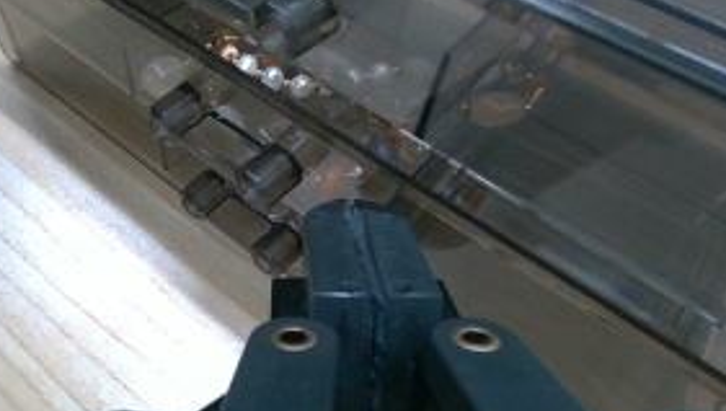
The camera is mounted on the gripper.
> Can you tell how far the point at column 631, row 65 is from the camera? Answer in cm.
Somewhere near 6.7 cm.
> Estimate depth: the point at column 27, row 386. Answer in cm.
It's roughly 13.0 cm from the lens.
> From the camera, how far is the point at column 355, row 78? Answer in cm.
Roughly 9.4 cm.
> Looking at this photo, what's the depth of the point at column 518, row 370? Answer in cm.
About 6.6 cm from the camera.
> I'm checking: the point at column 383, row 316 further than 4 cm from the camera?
yes
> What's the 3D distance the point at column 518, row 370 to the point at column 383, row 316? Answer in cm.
Looks like 1.9 cm.
